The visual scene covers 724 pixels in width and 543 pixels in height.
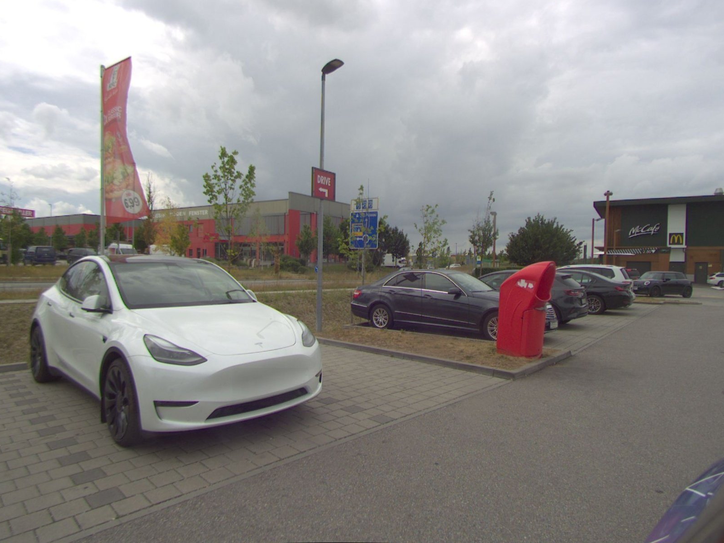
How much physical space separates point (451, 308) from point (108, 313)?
7.12m

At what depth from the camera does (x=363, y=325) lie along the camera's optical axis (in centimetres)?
1163

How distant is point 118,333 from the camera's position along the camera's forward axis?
3777 millimetres

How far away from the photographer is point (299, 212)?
70.8 meters

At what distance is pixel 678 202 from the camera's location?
5241 centimetres

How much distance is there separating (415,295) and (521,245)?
3818 cm

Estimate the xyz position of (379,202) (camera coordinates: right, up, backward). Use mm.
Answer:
(1228, 4665, -31488)

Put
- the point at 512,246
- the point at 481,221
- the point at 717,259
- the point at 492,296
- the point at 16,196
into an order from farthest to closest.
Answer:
1. the point at 717,259
2. the point at 512,246
3. the point at 16,196
4. the point at 481,221
5. the point at 492,296

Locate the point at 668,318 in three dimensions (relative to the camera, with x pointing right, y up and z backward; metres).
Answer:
(9.08, -1.33, -13.84)

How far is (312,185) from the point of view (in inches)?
394

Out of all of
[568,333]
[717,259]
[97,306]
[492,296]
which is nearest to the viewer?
[97,306]

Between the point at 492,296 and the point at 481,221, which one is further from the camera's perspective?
the point at 481,221

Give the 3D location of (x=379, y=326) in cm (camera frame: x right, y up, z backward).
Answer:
(41, -125, -1063)

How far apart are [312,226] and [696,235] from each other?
50750 millimetres

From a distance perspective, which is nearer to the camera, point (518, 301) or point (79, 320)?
point (79, 320)

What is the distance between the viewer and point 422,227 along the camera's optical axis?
2273 centimetres

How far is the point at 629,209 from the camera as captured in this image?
54.8 meters

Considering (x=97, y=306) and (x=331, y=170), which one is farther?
(x=331, y=170)

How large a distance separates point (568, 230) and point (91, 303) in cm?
5612

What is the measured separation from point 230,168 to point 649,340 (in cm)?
1125

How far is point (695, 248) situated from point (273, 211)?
196 ft

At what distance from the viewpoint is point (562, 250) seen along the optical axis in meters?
51.9

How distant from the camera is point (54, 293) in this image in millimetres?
5631
